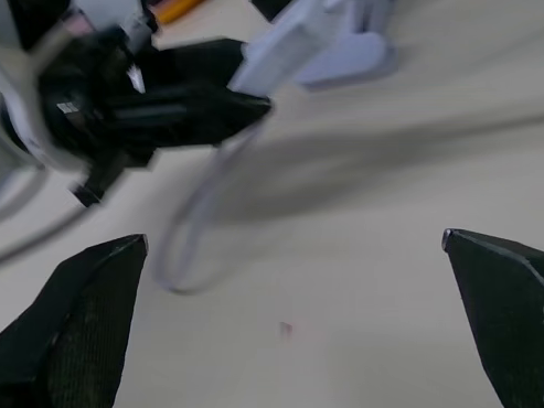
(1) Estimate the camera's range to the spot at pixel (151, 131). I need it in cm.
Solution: 18.2 cm
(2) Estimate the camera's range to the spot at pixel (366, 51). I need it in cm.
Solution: 27.1 cm
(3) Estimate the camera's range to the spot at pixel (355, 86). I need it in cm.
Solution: 26.7 cm
